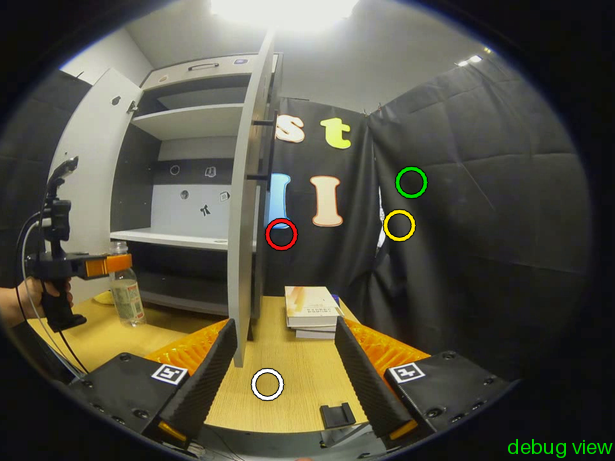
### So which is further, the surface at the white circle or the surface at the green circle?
The surface at the green circle

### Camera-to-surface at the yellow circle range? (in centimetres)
93.0 centimetres

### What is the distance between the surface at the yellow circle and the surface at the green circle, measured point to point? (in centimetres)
23.9 centimetres

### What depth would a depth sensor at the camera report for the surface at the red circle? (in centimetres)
98.7 centimetres

